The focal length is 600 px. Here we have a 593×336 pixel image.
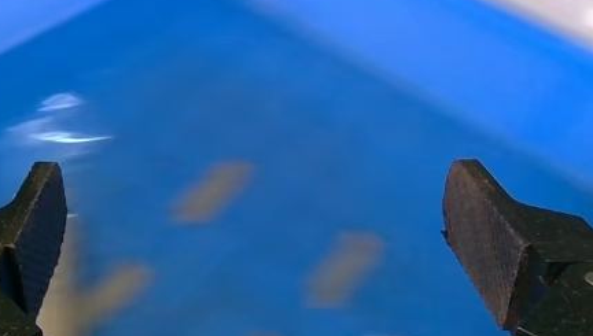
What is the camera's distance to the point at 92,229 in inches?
10.92

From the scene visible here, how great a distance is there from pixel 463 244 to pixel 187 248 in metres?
0.155

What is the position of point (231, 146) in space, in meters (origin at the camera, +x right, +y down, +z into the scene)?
(-0.037, -0.012, 0.327)

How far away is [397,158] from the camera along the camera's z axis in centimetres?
34.0

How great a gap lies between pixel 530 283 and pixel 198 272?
0.173 m

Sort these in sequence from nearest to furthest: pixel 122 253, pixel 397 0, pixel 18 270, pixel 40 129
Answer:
pixel 18 270
pixel 122 253
pixel 40 129
pixel 397 0

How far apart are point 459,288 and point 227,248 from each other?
10.7cm

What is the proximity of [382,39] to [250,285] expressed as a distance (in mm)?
186

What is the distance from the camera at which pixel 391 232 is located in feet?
1.000

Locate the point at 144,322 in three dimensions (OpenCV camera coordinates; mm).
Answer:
(-65, 66, 251)

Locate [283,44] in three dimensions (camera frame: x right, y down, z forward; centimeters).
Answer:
(-1.0, -8.1, 39.3)

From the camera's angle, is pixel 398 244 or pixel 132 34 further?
pixel 132 34

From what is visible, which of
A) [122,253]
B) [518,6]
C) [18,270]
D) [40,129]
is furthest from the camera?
[518,6]

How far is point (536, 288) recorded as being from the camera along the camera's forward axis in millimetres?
126

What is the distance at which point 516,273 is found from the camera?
128 millimetres

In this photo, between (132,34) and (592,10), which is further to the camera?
(592,10)

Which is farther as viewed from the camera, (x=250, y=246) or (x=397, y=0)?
(x=397, y=0)

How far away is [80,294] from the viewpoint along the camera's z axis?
10.01 inches

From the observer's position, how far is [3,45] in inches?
13.72

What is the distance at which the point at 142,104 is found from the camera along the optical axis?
337mm

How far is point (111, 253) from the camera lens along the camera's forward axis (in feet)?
0.888

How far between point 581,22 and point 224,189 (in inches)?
12.99

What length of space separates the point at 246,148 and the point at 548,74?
0.166m
